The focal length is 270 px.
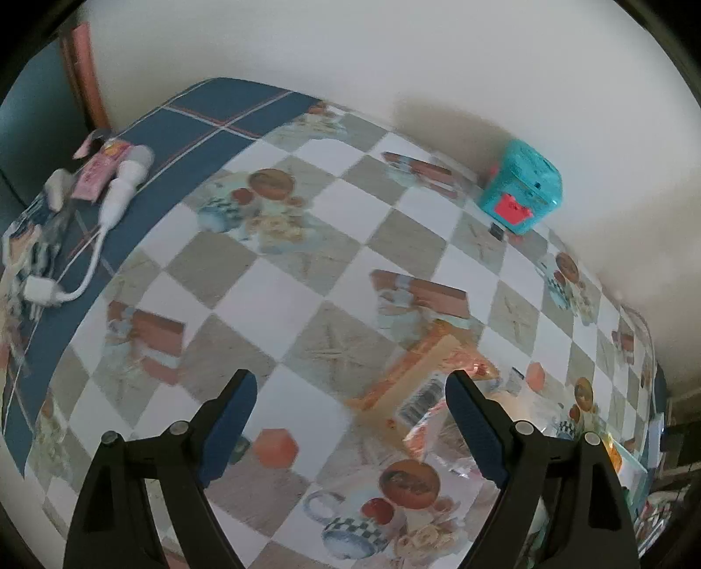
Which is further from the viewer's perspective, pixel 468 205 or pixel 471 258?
pixel 468 205

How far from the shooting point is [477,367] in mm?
168

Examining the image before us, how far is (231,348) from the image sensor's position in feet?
0.60

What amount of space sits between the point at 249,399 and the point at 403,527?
0.17 m

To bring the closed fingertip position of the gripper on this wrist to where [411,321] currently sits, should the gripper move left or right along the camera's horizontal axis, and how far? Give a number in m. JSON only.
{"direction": "right", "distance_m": 0.051}

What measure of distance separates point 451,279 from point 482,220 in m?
0.11

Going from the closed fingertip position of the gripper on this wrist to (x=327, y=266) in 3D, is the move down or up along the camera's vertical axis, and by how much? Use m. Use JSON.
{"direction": "up", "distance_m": 0.063}

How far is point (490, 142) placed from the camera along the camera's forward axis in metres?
0.27

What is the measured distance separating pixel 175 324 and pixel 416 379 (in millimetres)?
183

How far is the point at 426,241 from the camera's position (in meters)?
0.25

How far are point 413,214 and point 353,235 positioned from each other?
0.241 feet

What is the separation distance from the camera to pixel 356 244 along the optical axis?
235 millimetres

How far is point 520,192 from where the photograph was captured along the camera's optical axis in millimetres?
229

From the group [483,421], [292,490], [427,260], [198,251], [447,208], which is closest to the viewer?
[483,421]

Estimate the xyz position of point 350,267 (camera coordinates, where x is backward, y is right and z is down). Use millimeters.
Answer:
(-226, 1, -28)

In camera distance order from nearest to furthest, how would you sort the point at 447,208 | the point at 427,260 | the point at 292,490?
the point at 292,490
the point at 427,260
the point at 447,208

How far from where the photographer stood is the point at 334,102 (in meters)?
0.33

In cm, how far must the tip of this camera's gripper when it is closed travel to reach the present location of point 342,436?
7.5

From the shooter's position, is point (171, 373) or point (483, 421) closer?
point (483, 421)

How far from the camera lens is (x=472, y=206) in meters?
0.29

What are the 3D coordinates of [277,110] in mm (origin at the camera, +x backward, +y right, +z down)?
(-307, -103, -275)

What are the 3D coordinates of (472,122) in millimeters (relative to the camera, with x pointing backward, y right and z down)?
(-265, 159, -230)

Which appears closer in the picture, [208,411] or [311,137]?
[208,411]

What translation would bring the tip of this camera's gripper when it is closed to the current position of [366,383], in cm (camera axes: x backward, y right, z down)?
(-6.1, 1.3, 2.6)

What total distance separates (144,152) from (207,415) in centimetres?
31.5

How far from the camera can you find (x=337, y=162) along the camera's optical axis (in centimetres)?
27.6

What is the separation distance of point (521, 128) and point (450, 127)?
0.320 ft
